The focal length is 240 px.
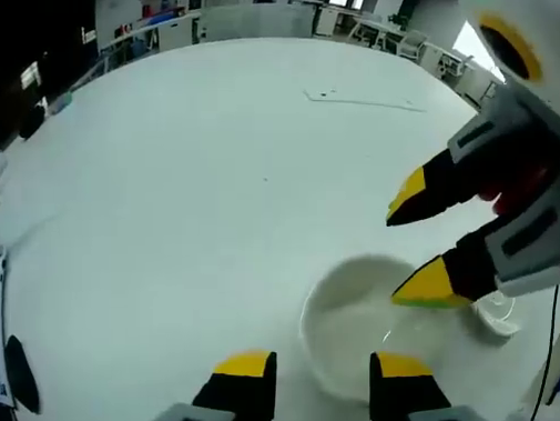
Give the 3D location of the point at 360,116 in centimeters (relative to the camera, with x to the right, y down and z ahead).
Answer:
(14.2, -18.0, 39.5)

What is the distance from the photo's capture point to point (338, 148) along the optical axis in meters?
0.325

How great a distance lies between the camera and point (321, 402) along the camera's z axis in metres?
0.141

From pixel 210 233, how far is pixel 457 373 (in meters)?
0.301

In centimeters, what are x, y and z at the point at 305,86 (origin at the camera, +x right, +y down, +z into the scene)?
(4.4, -26.9, 45.3)

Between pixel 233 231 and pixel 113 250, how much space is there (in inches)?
5.70

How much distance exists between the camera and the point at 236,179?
0.276 m

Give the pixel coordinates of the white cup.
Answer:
(360, 327)

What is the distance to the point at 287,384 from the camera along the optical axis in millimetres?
151

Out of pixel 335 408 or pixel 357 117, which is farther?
pixel 357 117

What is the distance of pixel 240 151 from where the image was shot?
1.005 feet

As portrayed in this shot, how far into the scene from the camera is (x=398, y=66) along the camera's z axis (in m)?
0.735

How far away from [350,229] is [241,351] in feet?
0.540

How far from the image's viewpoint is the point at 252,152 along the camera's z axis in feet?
1.005

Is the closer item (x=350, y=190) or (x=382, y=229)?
(x=382, y=229)

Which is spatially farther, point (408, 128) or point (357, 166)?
point (408, 128)

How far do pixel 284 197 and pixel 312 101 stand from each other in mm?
246

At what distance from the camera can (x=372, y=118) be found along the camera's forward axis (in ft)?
1.298
